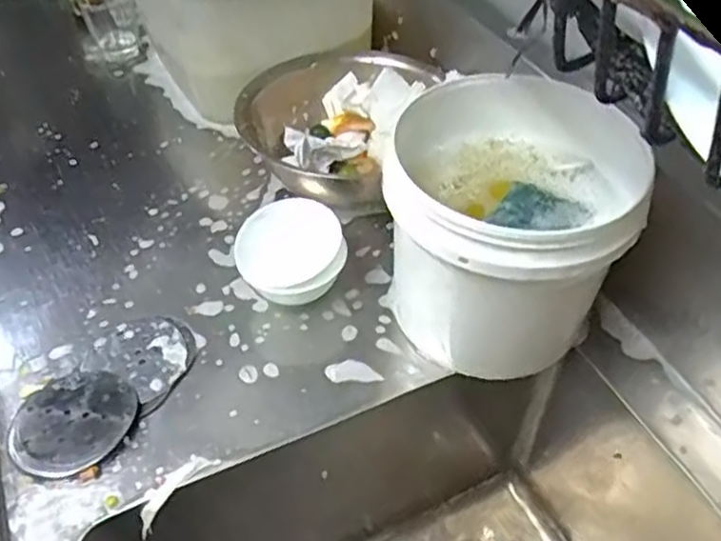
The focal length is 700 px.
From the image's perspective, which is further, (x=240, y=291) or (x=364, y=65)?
(x=364, y=65)

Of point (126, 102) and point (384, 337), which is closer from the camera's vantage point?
point (384, 337)

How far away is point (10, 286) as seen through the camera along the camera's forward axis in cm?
77.1

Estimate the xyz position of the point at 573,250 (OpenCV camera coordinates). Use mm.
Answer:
(161, -15, 528)

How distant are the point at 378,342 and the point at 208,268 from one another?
0.712 ft

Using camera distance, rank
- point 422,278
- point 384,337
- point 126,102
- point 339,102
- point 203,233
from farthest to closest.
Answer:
1. point 126,102
2. point 339,102
3. point 203,233
4. point 384,337
5. point 422,278

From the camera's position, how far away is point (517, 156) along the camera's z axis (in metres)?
0.690

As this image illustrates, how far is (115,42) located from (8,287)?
1.676ft

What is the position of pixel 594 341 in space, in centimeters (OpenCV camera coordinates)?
(23.5, 7.1, 70.3)

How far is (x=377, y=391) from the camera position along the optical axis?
0.660 metres

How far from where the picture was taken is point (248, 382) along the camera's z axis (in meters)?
0.662

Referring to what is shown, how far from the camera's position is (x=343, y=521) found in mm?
797

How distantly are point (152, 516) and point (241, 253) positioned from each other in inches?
10.63

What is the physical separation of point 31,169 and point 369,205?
1.498 ft

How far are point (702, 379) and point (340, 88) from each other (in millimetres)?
558

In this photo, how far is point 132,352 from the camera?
68.8 centimetres

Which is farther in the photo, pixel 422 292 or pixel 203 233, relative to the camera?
pixel 203 233

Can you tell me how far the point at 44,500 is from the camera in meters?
0.585

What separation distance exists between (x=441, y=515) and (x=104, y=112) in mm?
727

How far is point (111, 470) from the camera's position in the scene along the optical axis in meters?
0.602

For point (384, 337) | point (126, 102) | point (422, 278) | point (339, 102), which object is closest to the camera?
point (422, 278)

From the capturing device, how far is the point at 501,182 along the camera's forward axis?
25.87 inches

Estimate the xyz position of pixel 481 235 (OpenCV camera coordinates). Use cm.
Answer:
(9.2, -2.6, 52.9)
